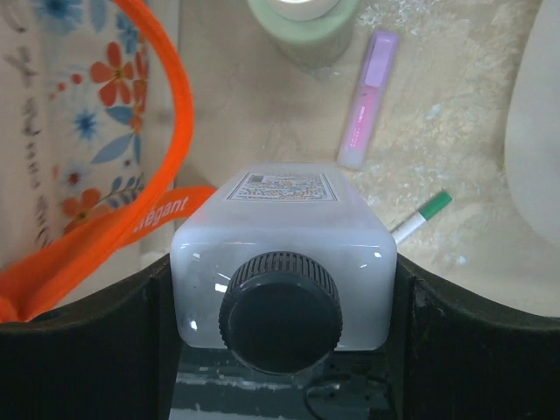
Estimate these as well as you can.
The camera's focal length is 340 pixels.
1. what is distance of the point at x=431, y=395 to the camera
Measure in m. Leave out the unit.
0.087
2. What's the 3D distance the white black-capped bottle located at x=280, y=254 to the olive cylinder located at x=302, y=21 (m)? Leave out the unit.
0.140
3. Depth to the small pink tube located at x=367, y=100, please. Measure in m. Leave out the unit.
0.301
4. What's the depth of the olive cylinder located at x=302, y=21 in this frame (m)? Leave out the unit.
0.180
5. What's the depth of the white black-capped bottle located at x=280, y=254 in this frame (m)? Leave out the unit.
0.100
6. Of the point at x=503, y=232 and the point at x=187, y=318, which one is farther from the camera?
point at x=503, y=232
